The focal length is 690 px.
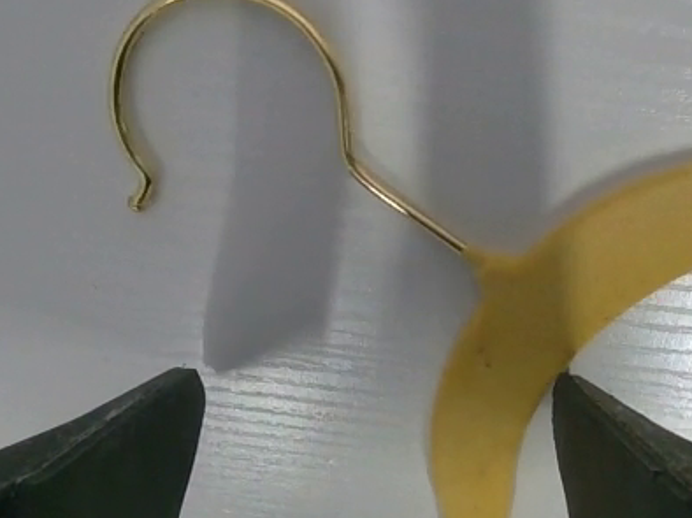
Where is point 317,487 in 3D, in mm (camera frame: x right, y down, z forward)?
(-7, 56, 167)

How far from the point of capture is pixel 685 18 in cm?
11.7

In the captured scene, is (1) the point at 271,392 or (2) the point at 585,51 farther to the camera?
(1) the point at 271,392

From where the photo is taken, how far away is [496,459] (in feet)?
0.511

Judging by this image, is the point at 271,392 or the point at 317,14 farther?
the point at 271,392

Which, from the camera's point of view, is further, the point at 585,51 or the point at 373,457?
the point at 373,457

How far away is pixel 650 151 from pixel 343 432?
3.57 inches

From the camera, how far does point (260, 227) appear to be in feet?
0.476

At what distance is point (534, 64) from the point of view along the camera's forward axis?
0.124m

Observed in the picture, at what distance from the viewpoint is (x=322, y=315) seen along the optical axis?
150mm

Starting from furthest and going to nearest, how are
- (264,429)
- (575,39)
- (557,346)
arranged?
(264,429)
(557,346)
(575,39)

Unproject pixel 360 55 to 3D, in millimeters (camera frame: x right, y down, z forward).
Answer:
(3, -37, 130)

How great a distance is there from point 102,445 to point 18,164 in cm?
7.2

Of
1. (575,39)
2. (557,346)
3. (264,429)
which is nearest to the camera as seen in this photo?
(575,39)

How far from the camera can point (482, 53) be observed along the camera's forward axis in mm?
125

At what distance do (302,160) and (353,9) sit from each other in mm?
30

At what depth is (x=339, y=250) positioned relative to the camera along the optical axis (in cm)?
14.4

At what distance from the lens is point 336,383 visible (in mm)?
156

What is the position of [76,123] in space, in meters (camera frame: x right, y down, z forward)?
(-0.054, -0.027, 0.144)

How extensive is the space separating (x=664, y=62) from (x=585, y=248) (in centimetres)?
3.7

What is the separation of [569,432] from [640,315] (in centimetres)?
2.9

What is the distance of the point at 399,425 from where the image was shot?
15.7 centimetres

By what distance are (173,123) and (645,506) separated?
0.109 m
